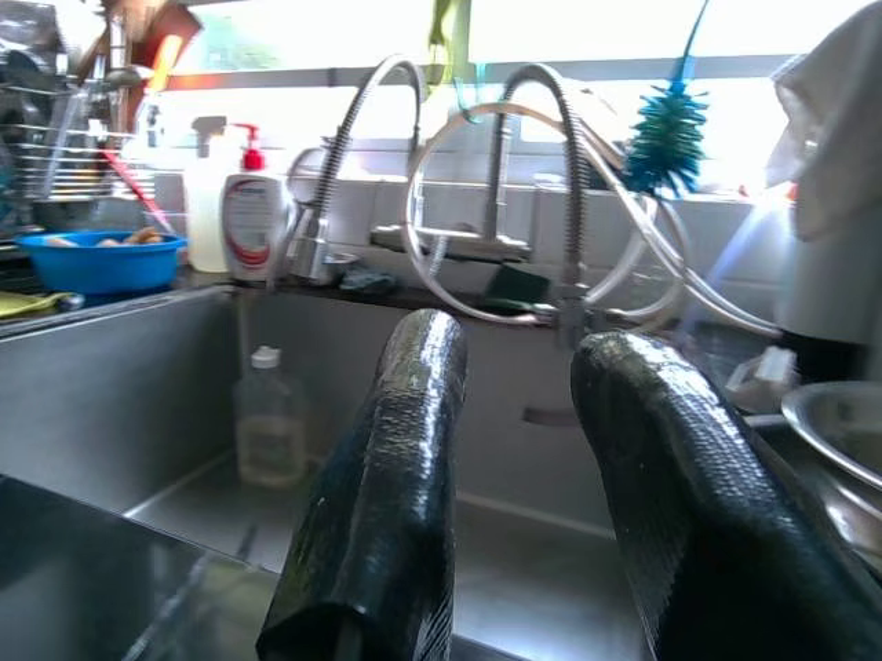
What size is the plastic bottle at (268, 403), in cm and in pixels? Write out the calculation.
Real span ~ 16.5 cm
Edges: (266, 347), (272, 486)
Span in the image = sqrt((272 - 266)**2 + (486 - 347)**2) = 139 px
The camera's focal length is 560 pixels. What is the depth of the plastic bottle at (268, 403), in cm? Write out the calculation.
Distance from the camera = focal length * real span / span in the image = 560 * 16.5 / 139 = 66.5 cm
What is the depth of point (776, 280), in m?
0.51
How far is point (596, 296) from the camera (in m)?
0.55
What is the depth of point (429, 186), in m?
0.65
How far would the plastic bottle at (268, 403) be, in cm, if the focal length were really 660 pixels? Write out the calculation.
Distance from the camera = focal length * real span / span in the image = 660 * 16.5 / 139 = 78.3 cm
